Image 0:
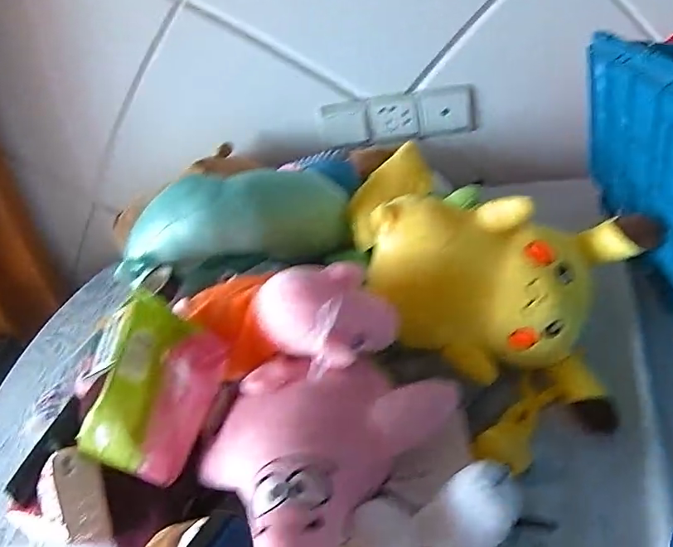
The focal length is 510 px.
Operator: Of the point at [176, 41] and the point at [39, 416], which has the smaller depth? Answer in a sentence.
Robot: The point at [39, 416] is closest.
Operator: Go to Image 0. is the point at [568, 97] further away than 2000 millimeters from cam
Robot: no
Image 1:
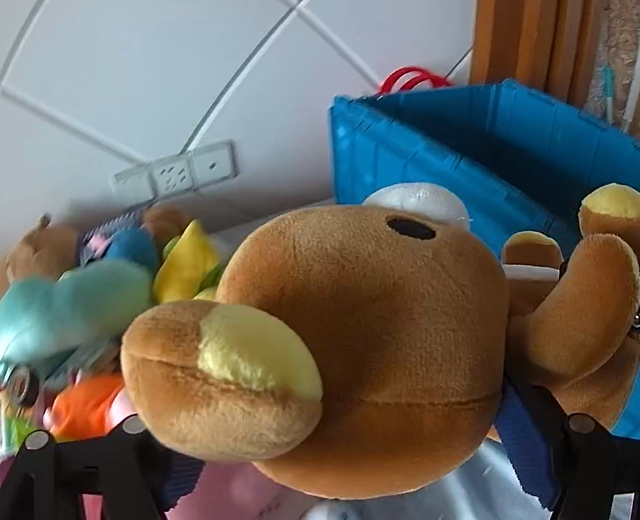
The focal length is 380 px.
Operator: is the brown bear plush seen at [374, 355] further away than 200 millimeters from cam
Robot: no
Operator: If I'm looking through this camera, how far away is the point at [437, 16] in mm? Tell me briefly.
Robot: Somewhere near 728 millimeters.
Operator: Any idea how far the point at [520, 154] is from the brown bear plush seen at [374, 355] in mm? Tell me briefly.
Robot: About 733 millimeters apart.
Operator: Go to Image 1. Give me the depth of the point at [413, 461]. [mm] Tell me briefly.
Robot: Maybe 77 millimeters.
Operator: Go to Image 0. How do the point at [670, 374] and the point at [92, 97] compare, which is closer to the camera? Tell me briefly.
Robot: Should be the point at [670, 374].
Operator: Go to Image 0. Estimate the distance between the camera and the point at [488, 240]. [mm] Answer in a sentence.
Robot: The point at [488, 240] sits about 437 millimeters away.
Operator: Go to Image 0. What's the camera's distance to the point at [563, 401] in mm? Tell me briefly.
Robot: About 455 millimeters from the camera.
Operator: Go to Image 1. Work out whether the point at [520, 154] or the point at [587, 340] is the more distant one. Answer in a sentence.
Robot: The point at [520, 154] is the more distant one.
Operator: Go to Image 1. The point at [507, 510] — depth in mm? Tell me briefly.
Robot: Roughly 340 millimeters from the viewpoint.
